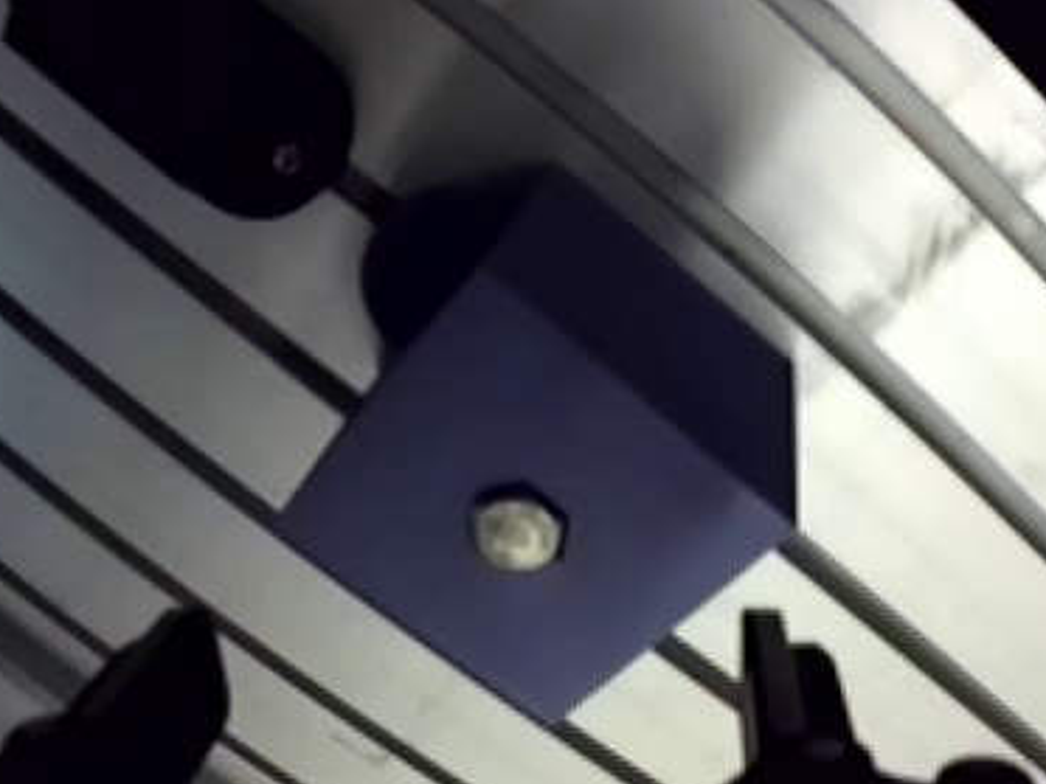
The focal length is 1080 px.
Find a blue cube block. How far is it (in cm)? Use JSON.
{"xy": [583, 383], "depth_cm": 18.7}
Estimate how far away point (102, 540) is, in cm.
31.1
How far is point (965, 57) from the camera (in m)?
0.211
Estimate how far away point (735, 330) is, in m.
0.242
